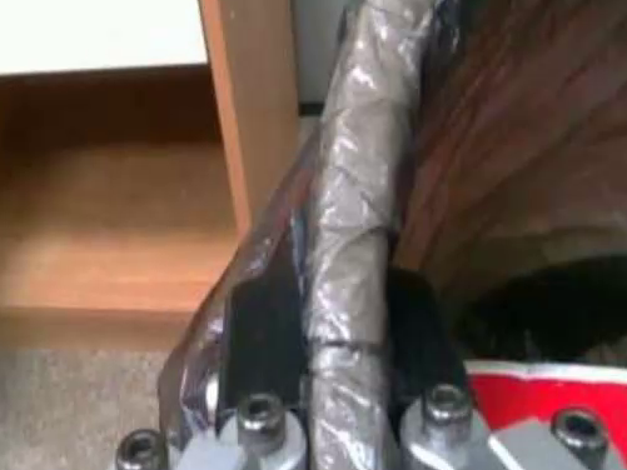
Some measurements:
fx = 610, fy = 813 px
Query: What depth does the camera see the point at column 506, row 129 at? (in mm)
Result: 207 mm
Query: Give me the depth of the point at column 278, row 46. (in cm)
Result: 61.7 cm
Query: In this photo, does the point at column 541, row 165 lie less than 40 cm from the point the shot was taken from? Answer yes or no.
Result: yes
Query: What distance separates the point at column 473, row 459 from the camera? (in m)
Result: 0.093 m
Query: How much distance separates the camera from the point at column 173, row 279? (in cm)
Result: 60.0 cm
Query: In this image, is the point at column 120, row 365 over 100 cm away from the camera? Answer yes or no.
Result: no
